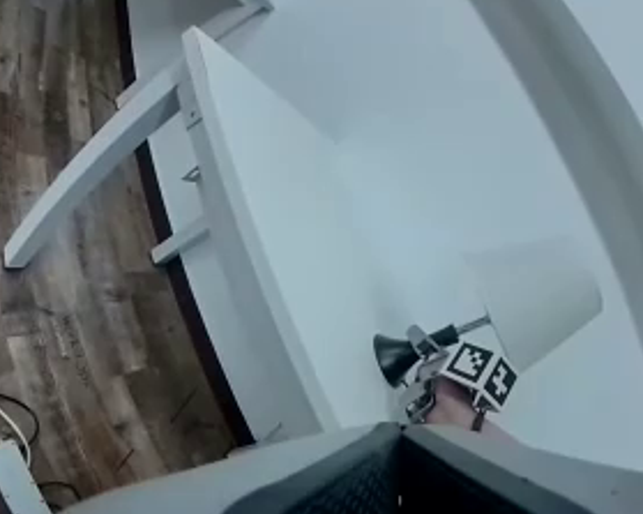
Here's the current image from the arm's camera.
The camera sees point (439,33) at a depth of 86.9 cm.
The camera sees point (588,153) at a depth of 71.7 cm.
The camera sees point (111,65) at a depth of 130.5 cm.
The camera sees point (93,180) at a depth of 61.0 cm.
The camera sees point (561,118) at a depth of 74.5 cm.
The camera sees point (439,369) at a depth of 43.5 cm.
From where the picture was taken, point (86,77) is about 116.7 cm away.
